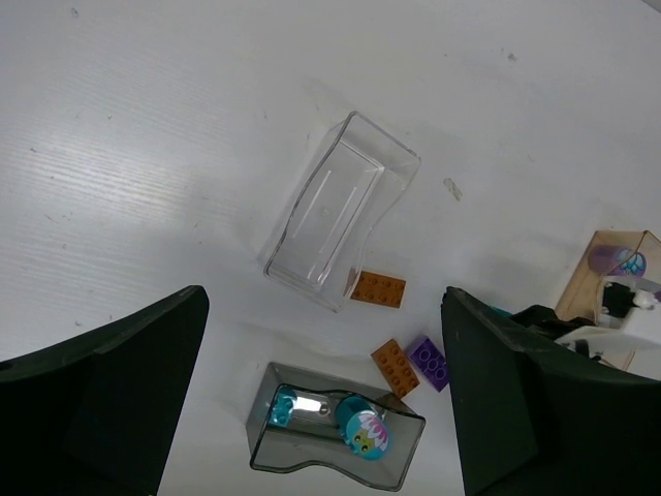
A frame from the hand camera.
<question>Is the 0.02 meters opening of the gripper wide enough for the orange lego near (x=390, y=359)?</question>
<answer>no</answer>
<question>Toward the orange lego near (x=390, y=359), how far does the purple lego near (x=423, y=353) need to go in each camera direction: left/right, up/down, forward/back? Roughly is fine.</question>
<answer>0.04 meters to the left; 0.00 meters down; 0.00 meters back</answer>
